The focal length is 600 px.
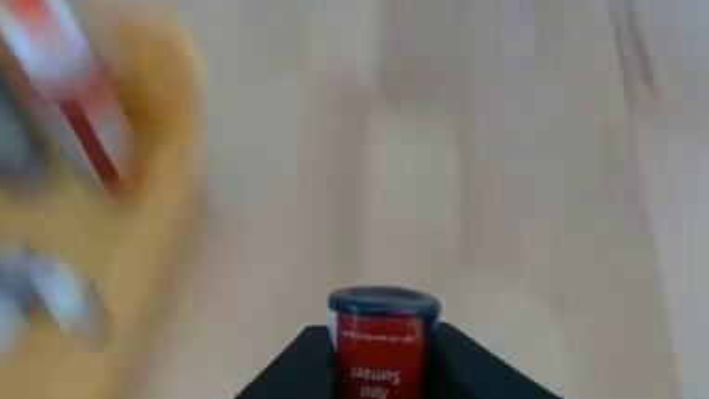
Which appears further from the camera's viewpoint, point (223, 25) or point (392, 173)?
point (223, 25)

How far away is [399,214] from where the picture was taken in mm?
304

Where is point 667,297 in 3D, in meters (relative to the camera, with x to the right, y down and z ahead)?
(0.146, 0.047, 0.291)

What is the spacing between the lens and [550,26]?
380mm

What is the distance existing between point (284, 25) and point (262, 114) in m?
0.07

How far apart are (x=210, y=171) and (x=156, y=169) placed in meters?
0.03

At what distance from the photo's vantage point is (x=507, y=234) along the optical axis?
0.30 m

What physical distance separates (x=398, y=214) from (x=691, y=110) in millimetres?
181

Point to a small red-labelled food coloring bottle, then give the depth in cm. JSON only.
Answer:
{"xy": [381, 379], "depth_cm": 9.0}

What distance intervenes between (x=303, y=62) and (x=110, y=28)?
11.9 centimetres

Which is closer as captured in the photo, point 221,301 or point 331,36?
point 221,301

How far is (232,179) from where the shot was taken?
1.007ft

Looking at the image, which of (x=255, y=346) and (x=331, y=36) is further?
(x=331, y=36)

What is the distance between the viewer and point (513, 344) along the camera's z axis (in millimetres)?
272

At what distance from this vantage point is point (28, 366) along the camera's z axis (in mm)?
245

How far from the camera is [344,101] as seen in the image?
13.35 inches

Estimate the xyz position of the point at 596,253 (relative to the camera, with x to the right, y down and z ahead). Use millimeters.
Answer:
(117, 27, 301)

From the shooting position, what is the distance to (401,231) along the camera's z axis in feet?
0.98
